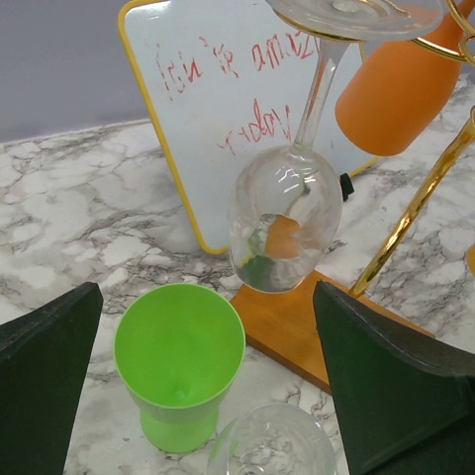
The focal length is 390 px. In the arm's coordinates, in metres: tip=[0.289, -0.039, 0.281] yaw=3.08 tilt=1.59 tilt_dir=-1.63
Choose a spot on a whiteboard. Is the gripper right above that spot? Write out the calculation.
Whiteboard: pixel (225, 71)
Going straight down, the gripper lands at: (194, 454)
Error right in the image ≈ 0.015 m
Error up in the image ≈ 0.350 m
Image right, in the arm's axes = (cos(yaw), sin(yaw)) = (cos(3.08), sin(3.08)) = (-0.998, 0.062)
Image up, in the arm's axes = (-sin(yaw), cos(yaw)) = (-0.062, -0.998)
Move = error right · image right + error up · image up = 0.015 · (-0.998, 0.062) + 0.350 · (-0.062, -0.998) = (-0.037, -0.348) m
Target = tip + move = (0.289, -0.039) + (-0.037, -0.348) = (0.252, -0.387) m
Distance to move = √((-0.037)² + (-0.348)²) = 0.350 m
Lined up (within 0.02 m)? 0.350 ≥ 0.02, so no
